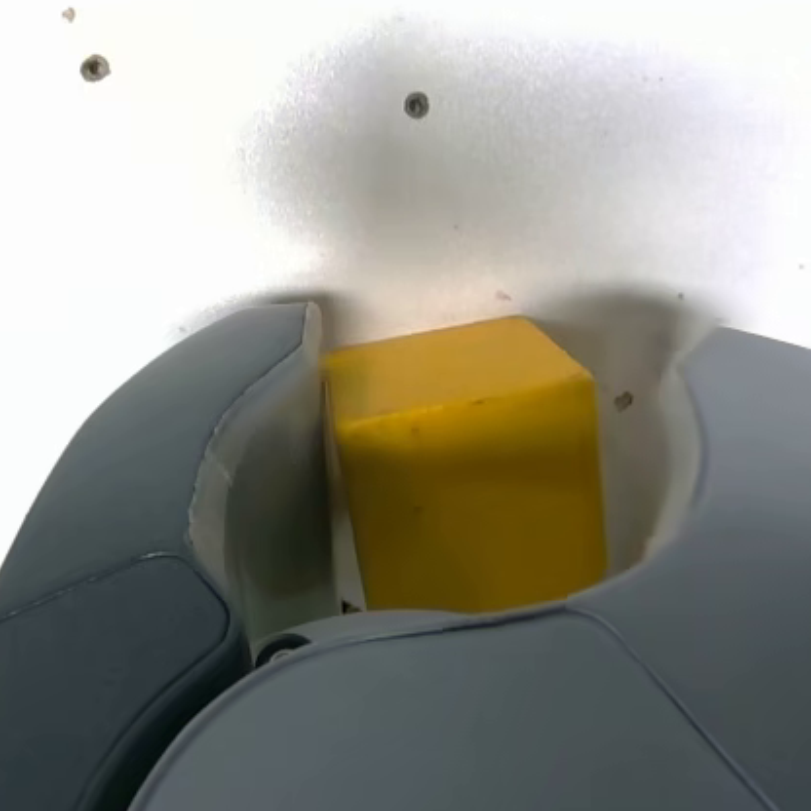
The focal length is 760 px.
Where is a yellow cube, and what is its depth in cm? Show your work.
Location: (466, 425)
Endpoints: (346, 492), (598, 446)
Apparent span = √((598 − 346)² + (492 − 446)²) = 256 px
Actual span ≈ 3.8 cm
Distance from the camera = focal length × actual span ÷ apparent span = 760 × 3.8 ÷ 256 = 11.3 cm
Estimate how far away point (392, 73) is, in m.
0.134
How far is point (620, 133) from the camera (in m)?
0.138
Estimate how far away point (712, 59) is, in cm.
13.5
